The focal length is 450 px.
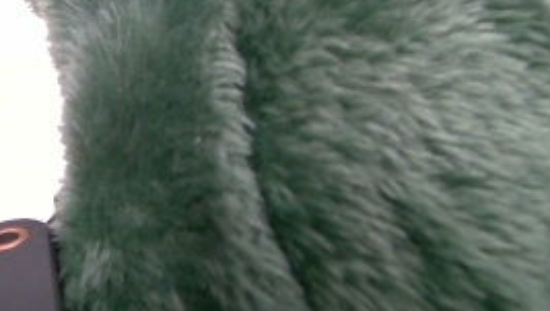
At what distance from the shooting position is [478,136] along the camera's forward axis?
0.05 meters

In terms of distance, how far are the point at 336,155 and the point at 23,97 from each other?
0.665 ft

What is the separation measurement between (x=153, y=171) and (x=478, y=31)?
1.85 inches

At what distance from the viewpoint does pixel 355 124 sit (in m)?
0.06

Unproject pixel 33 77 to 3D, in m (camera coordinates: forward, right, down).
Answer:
(0.217, -0.116, -0.038)

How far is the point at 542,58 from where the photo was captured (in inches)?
2.13

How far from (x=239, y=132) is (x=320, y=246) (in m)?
0.02

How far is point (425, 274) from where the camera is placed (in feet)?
0.18

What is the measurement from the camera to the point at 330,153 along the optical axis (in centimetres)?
5.5

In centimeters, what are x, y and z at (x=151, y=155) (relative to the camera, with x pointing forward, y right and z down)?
(6.3, -1.7, 0.0)

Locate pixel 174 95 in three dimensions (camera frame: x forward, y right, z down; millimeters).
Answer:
(62, -14, -8)

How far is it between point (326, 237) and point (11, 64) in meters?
0.22

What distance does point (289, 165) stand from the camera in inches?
2.21

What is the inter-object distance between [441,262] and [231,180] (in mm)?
28

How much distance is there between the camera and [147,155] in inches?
2.51

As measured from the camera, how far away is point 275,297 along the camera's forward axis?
0.181 feet

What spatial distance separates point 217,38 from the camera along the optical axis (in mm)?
60

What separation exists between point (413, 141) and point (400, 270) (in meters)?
0.02
